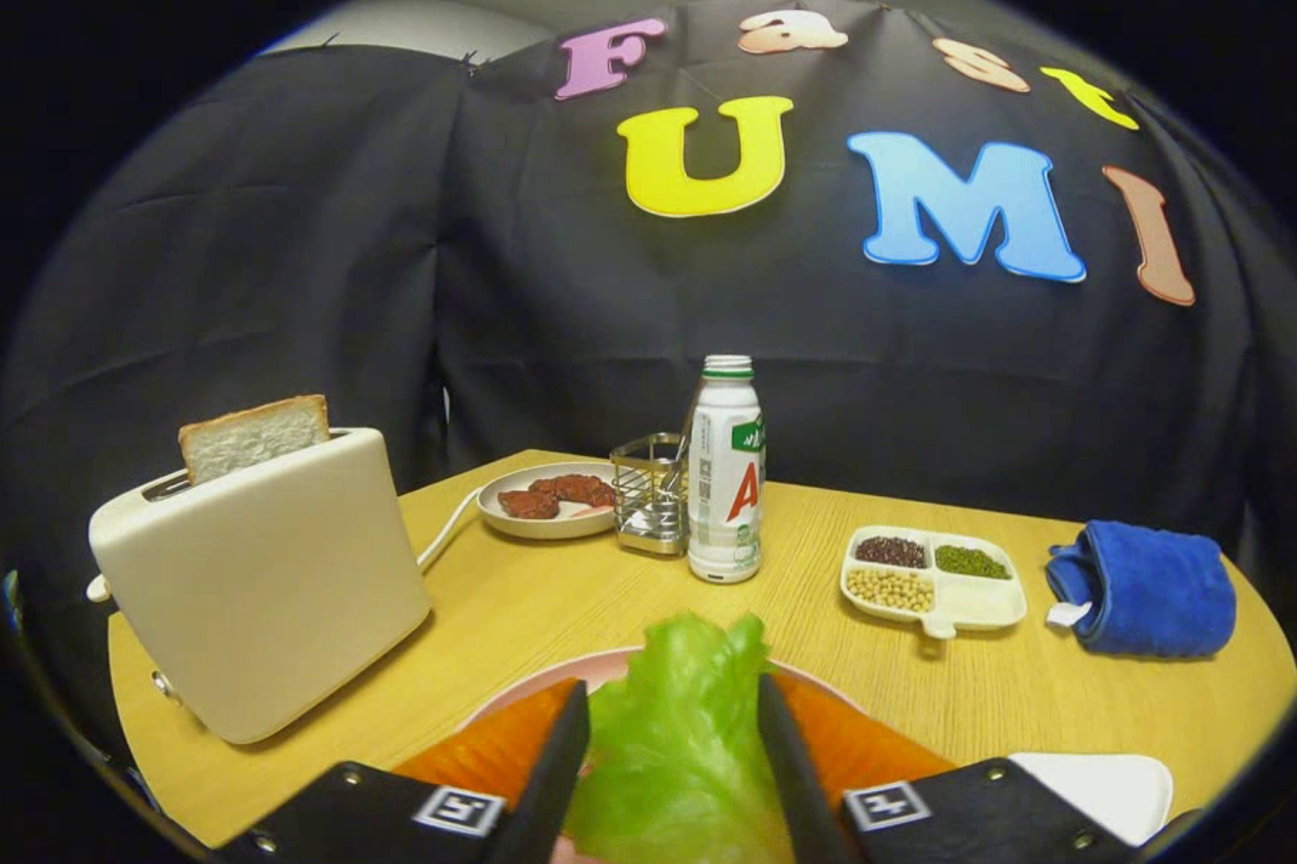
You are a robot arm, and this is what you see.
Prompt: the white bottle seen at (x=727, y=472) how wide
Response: 0.057 m

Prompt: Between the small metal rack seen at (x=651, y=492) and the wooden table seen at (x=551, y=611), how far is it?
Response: 0.145 m

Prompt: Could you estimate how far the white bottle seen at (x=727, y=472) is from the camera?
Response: 0.331 m

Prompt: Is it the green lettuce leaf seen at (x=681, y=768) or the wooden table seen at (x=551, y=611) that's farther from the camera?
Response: the wooden table

